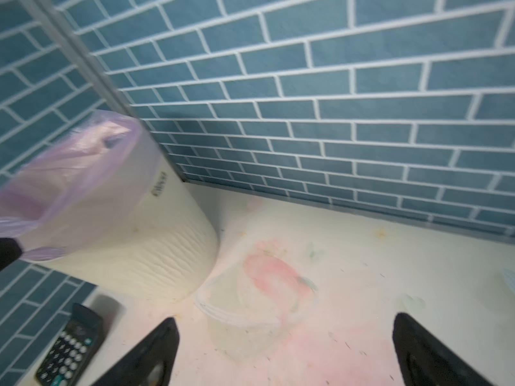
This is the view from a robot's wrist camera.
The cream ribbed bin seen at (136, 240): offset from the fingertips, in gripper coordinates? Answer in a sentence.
Move the gripper 23.2cm left, 12.1cm down and 22.7cm forward.

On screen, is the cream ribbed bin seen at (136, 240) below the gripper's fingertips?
No.

